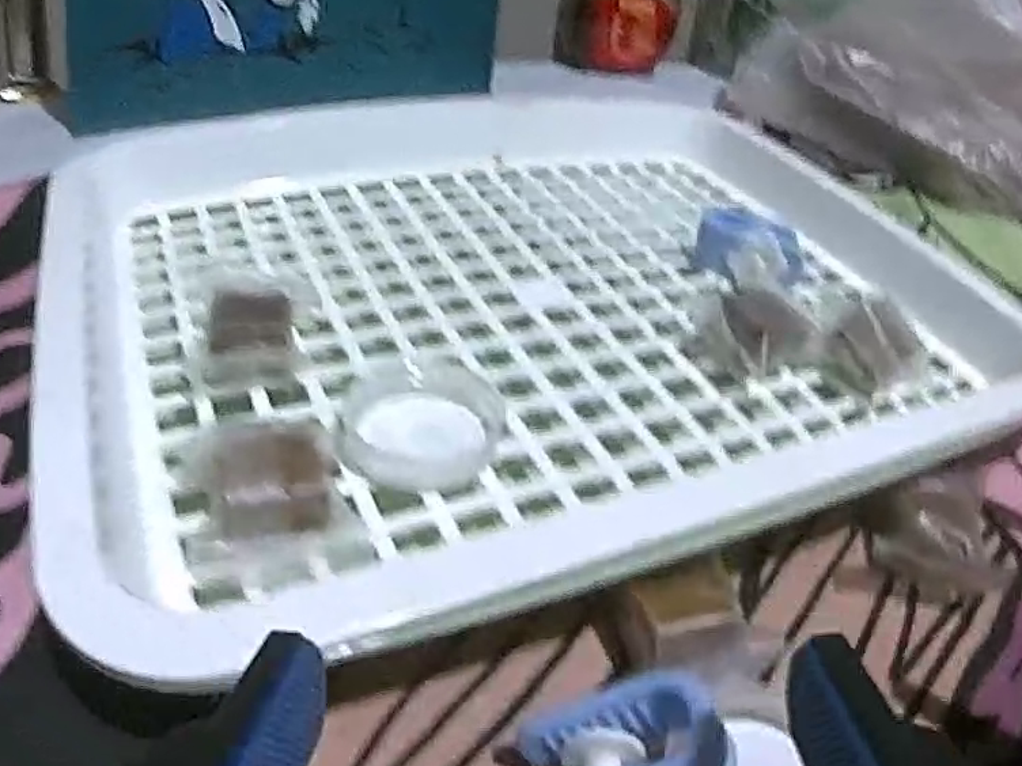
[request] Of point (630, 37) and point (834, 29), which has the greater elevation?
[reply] point (834, 29)
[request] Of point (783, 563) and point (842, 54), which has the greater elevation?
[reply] point (842, 54)
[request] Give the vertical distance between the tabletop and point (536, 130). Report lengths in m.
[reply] 0.023 metres
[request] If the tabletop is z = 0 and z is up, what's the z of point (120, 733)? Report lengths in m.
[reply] 0.000 metres
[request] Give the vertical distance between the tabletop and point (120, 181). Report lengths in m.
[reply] 0.023 metres
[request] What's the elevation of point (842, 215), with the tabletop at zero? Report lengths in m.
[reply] 0.027 metres
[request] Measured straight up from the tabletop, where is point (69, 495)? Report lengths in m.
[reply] 0.035 metres
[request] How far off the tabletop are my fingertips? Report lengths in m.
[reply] 0.046 metres
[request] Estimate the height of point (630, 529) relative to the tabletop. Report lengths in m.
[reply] 0.037 metres
